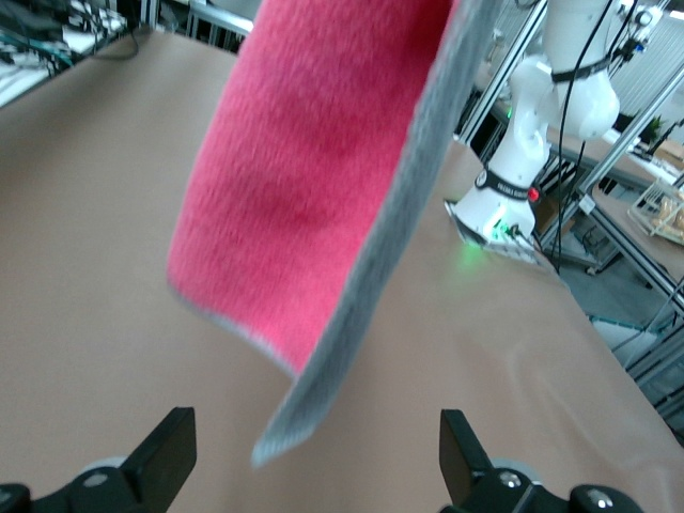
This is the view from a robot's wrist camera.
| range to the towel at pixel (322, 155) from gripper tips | 11.6 cm |
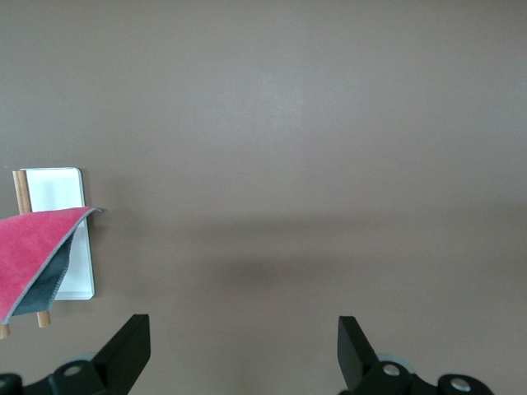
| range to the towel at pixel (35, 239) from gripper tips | 43.2 cm |
